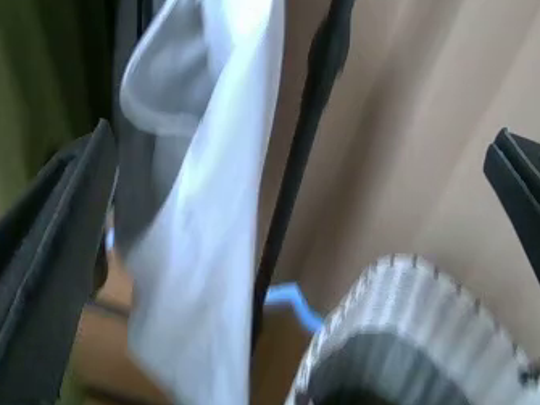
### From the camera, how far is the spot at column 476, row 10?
635 millimetres

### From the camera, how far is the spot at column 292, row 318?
1124 millimetres

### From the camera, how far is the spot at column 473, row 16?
642 millimetres

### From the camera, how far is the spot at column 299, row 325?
1121 millimetres

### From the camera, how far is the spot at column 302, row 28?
701 millimetres

